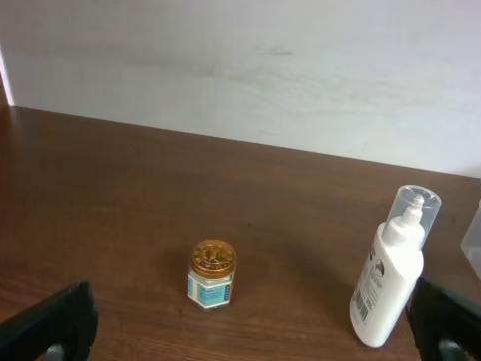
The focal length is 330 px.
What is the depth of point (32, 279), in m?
0.30
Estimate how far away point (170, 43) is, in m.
0.58
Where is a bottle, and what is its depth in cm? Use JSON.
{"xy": [392, 270], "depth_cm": 23.1}
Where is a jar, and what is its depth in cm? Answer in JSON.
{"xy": [211, 271], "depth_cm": 26.8}
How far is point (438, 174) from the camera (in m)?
0.61
